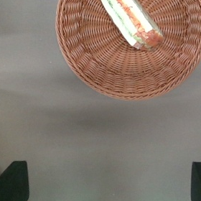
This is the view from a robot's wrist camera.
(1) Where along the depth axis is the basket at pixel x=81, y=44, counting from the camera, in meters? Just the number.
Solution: 0.580
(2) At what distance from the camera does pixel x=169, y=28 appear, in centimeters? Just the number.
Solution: 54.6
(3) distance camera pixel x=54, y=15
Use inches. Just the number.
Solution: 23.0
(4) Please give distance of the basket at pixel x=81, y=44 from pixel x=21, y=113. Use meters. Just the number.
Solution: 0.219
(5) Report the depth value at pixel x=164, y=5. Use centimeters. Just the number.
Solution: 52.6
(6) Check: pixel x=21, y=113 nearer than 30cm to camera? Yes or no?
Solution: No
